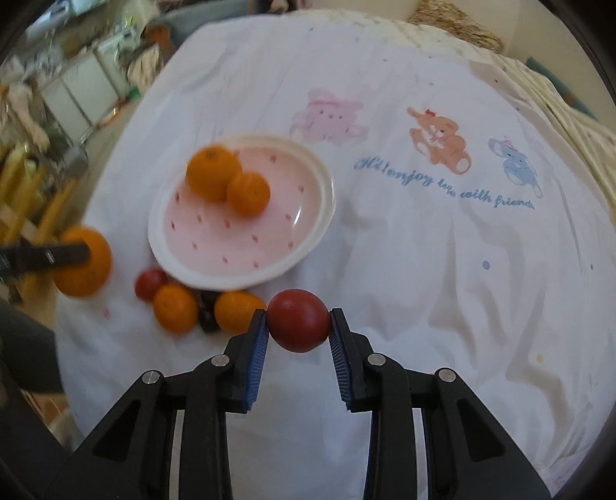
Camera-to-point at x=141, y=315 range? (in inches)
7.6 inches.
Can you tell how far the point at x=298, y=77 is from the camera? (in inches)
I'd say 13.6 inches.
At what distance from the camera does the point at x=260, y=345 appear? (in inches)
3.6 inches from the camera.
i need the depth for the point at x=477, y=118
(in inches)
Its depth is about 11.6 inches.
